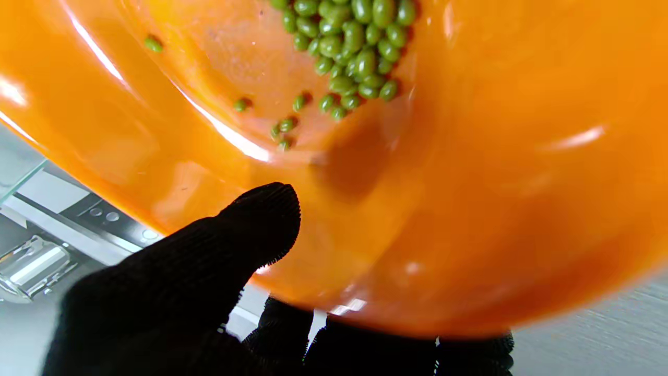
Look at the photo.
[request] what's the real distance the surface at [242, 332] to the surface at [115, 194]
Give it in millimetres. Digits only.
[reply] 296
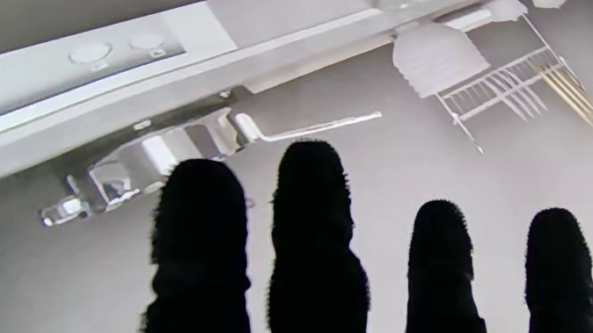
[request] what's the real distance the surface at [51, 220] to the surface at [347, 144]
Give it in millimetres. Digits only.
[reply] 230
